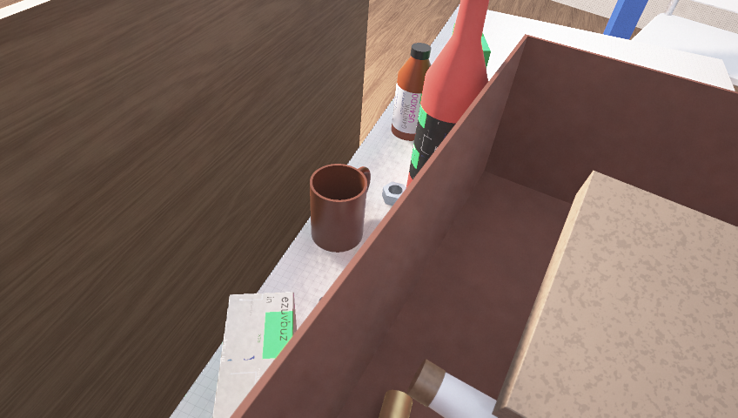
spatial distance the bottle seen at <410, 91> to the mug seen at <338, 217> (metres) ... 0.27
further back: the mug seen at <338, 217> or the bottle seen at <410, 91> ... bottle
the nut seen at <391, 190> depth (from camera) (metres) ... 0.66
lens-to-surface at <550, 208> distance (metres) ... 0.66
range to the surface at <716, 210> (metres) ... 0.57
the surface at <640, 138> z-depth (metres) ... 0.57
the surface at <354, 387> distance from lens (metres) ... 0.45
